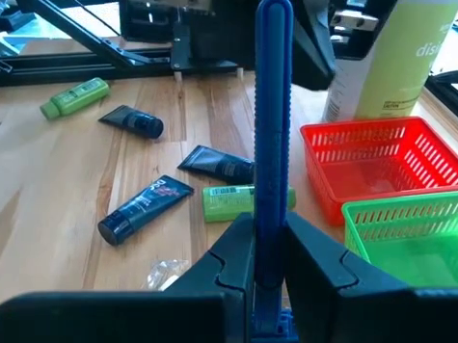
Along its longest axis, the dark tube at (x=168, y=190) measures 9.9 cm.
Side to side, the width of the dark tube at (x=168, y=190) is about 3.0 cm.
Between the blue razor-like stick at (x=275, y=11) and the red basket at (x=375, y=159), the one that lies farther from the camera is the red basket.
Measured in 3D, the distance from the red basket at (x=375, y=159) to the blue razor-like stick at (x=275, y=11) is 35.2 cm.
